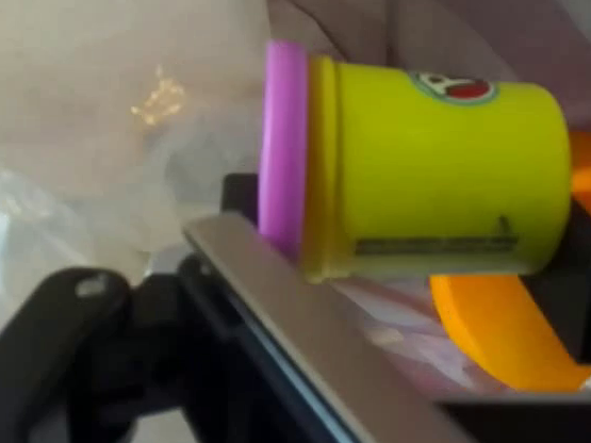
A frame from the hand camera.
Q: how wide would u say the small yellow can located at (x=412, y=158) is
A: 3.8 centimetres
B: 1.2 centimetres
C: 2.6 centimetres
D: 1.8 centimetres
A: A
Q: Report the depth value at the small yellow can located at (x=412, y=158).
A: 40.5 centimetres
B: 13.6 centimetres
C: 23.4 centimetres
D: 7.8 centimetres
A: B
